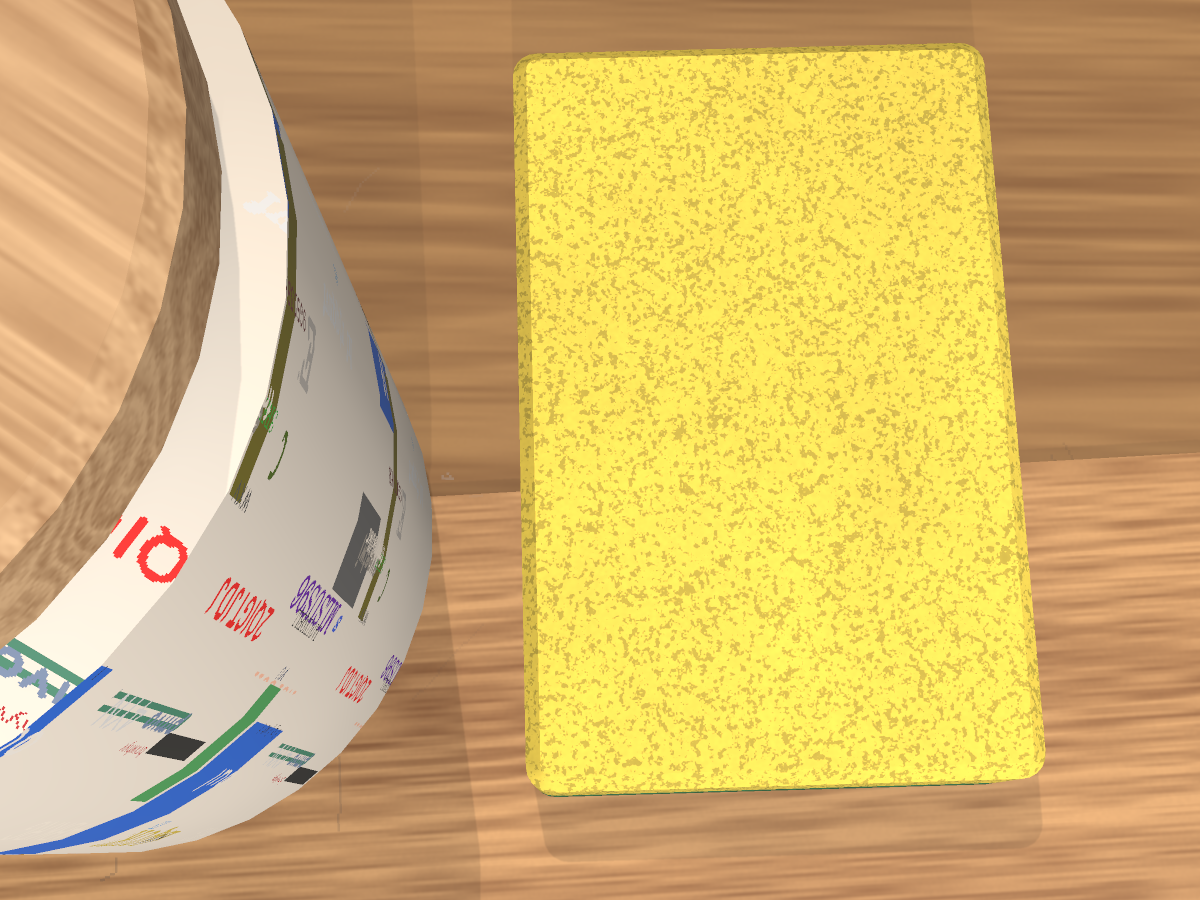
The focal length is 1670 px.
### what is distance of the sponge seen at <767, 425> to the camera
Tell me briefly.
Roughly 22.9 cm.

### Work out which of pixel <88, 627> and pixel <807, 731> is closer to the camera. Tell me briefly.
Pixel <88, 627> is nearer.

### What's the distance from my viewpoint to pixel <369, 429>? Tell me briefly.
17.6 cm.

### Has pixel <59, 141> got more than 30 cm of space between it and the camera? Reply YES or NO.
NO

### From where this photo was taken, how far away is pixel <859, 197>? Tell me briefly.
Looks like 23.7 cm.

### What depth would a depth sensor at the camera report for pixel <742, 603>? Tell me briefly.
Its depth is about 22.3 cm.

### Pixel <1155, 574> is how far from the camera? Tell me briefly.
The camera is 24.9 cm from pixel <1155, 574>.

